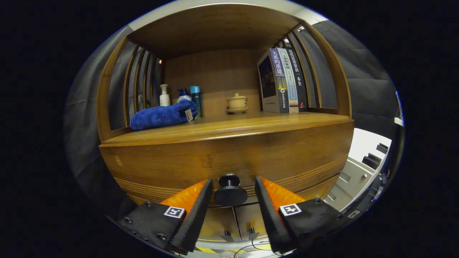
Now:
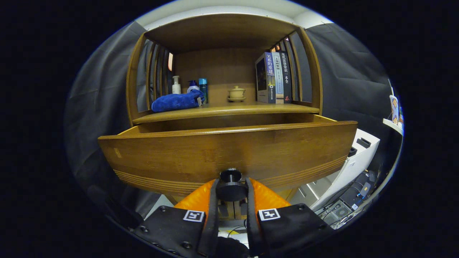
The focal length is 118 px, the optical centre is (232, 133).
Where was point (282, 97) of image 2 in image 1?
[296, 104]
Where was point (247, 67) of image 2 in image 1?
[248, 71]
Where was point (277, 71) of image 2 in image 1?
[286, 70]
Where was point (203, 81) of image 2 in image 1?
[196, 90]
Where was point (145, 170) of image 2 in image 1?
moved
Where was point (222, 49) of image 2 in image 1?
[217, 51]
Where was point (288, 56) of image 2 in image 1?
[296, 53]
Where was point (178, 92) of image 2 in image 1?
[166, 104]
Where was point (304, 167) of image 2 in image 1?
moved
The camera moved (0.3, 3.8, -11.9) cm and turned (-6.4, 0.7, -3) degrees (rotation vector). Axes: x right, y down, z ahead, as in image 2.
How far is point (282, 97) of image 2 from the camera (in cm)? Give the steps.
Same point in image 1: (296, 104)
Lens distortion: too large to triangulate
Estimated depth: about 43.2 cm
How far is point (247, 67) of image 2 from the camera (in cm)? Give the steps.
Same point in image 1: (248, 71)
Lens distortion: too large to triangulate
Estimated depth: about 56.5 cm
